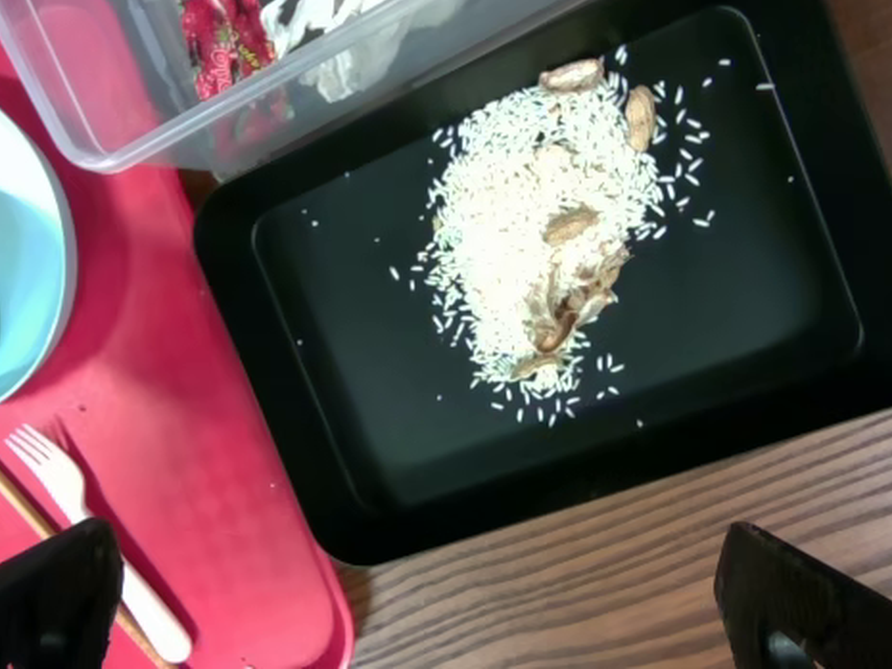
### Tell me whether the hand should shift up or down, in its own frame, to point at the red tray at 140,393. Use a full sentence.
For pointing at the red tray at 140,393, the required vertical shift in the tool frame is down.

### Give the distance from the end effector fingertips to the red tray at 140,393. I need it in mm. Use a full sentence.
Measured at the fingertips, my distance to the red tray at 140,393 is 286 millimetres.

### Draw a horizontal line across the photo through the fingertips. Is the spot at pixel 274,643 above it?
No.

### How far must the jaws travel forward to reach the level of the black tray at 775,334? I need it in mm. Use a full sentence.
Moving straight along its axis, the tool tip reaches the level of the black tray at 775,334 after 176 millimetres.

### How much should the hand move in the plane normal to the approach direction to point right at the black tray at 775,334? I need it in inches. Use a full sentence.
To line the gripper up with the black tray at 775,334 in its own frame, it should move 6.2 inches to the right and 1.9 inches down.

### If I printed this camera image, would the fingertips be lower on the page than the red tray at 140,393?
Yes.

